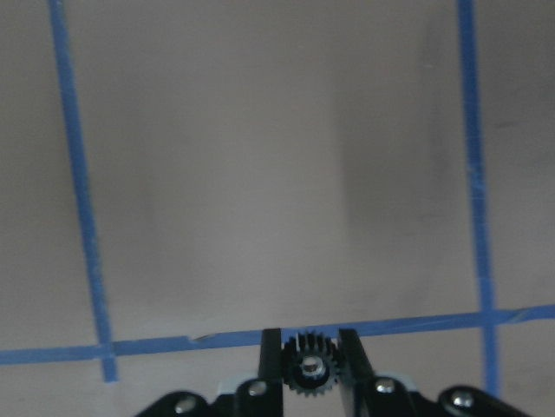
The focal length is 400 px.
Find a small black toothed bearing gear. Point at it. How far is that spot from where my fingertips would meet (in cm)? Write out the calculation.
Where the fingertips would meet: at (309, 356), depth: about 16.0 cm
Small black toothed bearing gear: at (310, 355), depth: about 14.1 cm
Ahead = object depth - fingertip depth = 14.1 - 16.0 = -1.9 cm
Right of the fingertips: about -0.1 cm
Down from the fingertips: about -0.7 cm
Straight-line distance = sqrt(ahead^2 + right^2 + down^2) = sqrt((-1.9)^2 + (-0.1)^2 + (-0.7)^2) = 2.0 cm
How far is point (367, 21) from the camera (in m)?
0.241
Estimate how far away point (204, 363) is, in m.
0.266
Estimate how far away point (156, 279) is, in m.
0.261
